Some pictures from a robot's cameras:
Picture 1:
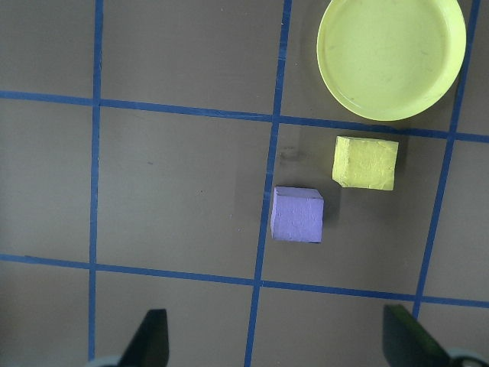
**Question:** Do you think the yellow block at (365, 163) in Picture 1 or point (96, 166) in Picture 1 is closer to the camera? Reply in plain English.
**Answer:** Comparing how far the yellow block at (365, 163) in Picture 1 and point (96, 166) in Picture 1 are from the camera, the nearer is the yellow block at (365, 163) in Picture 1.

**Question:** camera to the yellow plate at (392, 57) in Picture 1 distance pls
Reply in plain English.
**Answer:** The distance between the lens and the yellow plate at (392, 57) in Picture 1 is 45.4 centimetres.

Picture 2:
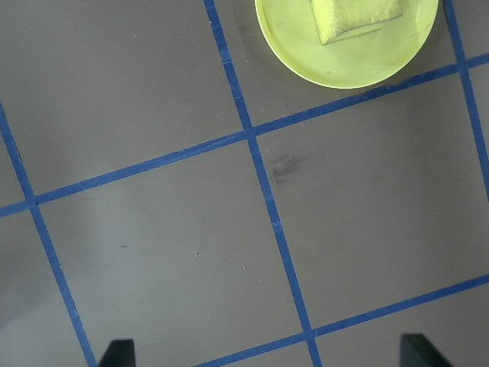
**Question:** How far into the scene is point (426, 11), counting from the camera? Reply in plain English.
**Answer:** The camera depth at point (426, 11) is 44.3 centimetres.

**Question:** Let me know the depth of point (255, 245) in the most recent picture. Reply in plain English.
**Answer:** Point (255, 245) in the most recent picture has a depth from the camera of 47.7 centimetres.

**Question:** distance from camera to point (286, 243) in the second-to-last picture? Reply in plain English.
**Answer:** Seen from the camera, point (286, 243) in the second-to-last picture lies at a depth of 50.8 centimetres.

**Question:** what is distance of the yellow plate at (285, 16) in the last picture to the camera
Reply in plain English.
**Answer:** The yellow plate at (285, 16) in the last picture has a depth from the camera of 44.4 centimetres.

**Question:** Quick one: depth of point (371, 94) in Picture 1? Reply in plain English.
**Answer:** In camera coordinates, point (371, 94) in Picture 1 has a depth of 46.2 centimetres.

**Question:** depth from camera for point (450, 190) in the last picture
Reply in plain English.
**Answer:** Looking through the camera, point (450, 190) in the last picture is about 48.3 centimetres away.

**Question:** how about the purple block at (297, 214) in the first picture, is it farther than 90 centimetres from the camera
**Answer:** No.

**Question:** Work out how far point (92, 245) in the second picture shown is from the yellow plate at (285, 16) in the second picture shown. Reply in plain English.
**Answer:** Taking depth into account, point (92, 245) in the second picture shown and the yellow plate at (285, 16) in the second picture shown are 31.5 centimetres apart.

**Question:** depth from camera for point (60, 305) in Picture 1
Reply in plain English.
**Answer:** Along the camera's viewing axis, point (60, 305) in Picture 1 is 53.6 centimetres out.

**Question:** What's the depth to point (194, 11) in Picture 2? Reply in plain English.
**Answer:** The z-distance from the camera to point (194, 11) in Picture 2 is 44.0 centimetres.

